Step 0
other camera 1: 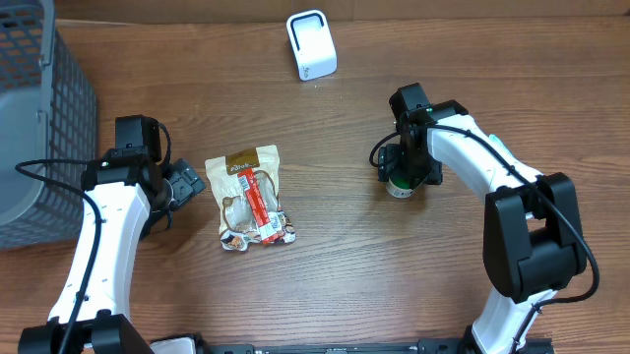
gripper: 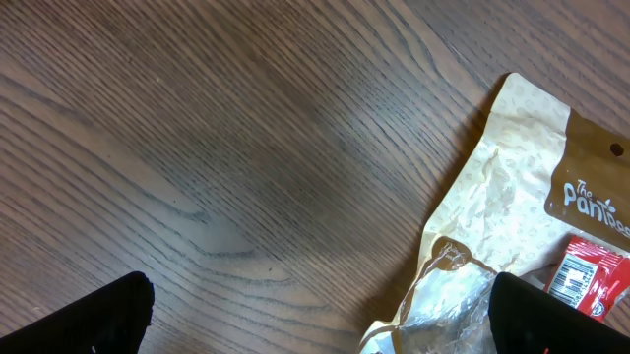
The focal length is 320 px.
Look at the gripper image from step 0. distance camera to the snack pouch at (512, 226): 17.5 centimeters
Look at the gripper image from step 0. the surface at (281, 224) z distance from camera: 19.5 centimeters
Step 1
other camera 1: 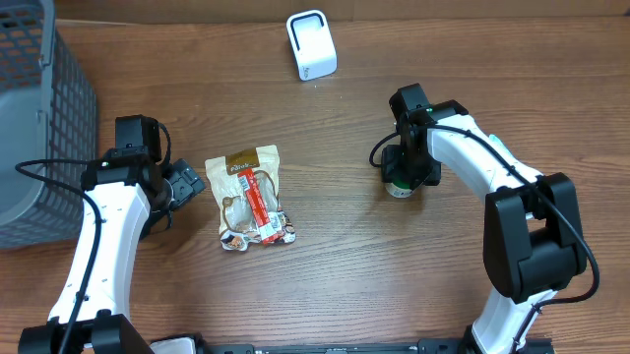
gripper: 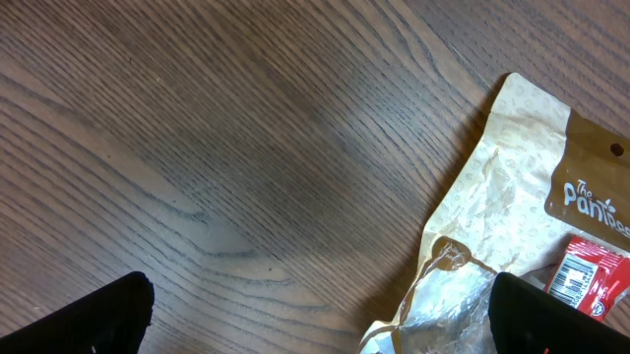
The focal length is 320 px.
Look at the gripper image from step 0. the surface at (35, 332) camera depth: 6.1 centimeters
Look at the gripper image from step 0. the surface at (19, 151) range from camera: 18.2 centimeters
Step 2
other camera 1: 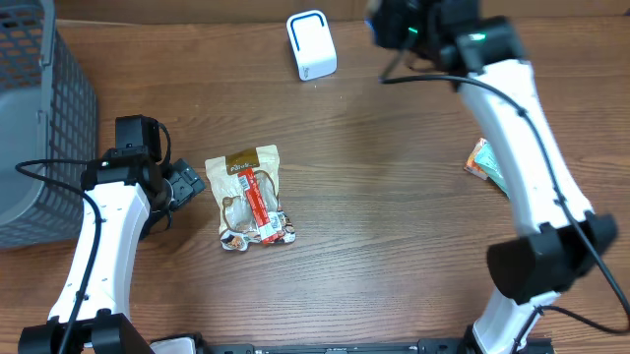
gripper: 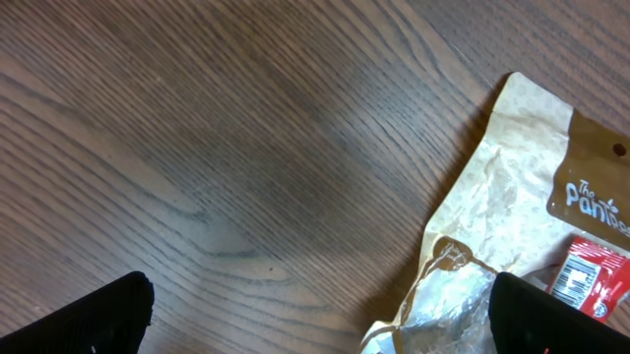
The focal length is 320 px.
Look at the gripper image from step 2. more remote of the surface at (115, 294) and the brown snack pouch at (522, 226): the brown snack pouch at (522, 226)
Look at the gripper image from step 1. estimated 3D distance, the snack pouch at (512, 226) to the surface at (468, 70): 9.0 centimeters
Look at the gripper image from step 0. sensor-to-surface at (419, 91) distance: 17.8 centimeters
